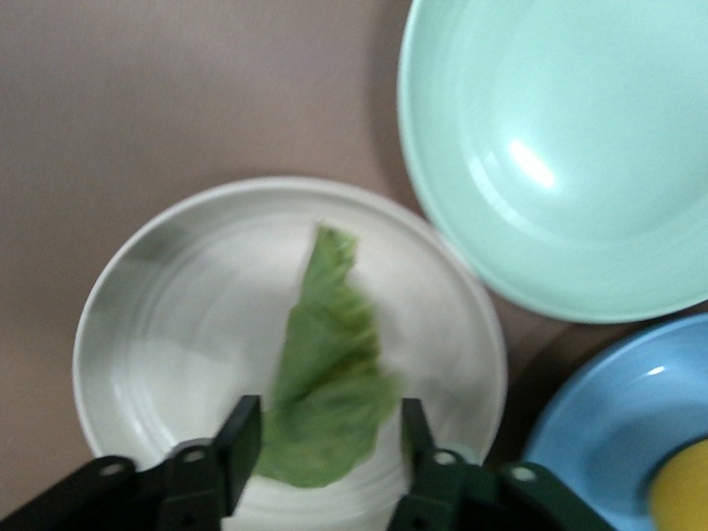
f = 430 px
Query: How far left/right must the TCP travel to sit in line with the blue plate at pixel column 633, row 406? Measure in inches.
Result: 6.1 inches to the right
Query: What's the along-axis gap between the gripper tips and the blue plate at pixel column 633, row 406? Measure in inches.
Result: ~2.2 inches
